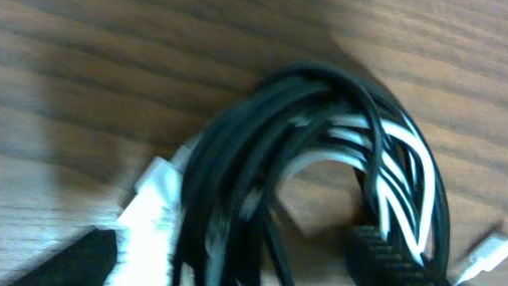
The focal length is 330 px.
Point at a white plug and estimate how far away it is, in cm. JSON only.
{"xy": [495, 249], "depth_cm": 16.8}
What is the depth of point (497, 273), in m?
0.175
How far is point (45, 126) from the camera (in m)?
0.109
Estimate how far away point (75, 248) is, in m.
0.078
